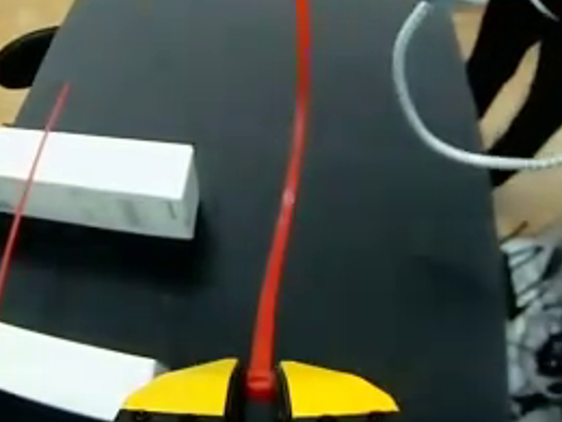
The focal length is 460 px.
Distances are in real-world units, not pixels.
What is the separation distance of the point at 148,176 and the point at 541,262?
1.165m

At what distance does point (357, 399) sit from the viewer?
86mm

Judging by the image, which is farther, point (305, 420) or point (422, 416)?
point (422, 416)

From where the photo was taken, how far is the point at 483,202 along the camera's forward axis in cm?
59.6

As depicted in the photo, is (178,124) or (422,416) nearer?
(422,416)

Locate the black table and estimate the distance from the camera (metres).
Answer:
[409,219], 0.574 metres

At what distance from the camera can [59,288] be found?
19.30 inches

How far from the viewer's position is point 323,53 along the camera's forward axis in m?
0.686

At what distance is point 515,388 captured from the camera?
1.137 meters

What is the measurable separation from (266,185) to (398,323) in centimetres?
23.5

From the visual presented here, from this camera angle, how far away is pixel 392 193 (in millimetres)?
588

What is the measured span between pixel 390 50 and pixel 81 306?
23.41 inches

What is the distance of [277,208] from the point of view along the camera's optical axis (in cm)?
56.4

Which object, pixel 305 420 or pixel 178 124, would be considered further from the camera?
pixel 178 124

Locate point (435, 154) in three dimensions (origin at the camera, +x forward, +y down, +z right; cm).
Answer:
(62.2, -7.7, 22.0)

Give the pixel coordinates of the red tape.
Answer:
(297, 133)

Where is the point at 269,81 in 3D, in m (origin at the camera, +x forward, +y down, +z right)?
(0.652, -0.189, -0.017)

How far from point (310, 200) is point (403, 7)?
44.2cm

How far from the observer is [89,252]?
0.515 m
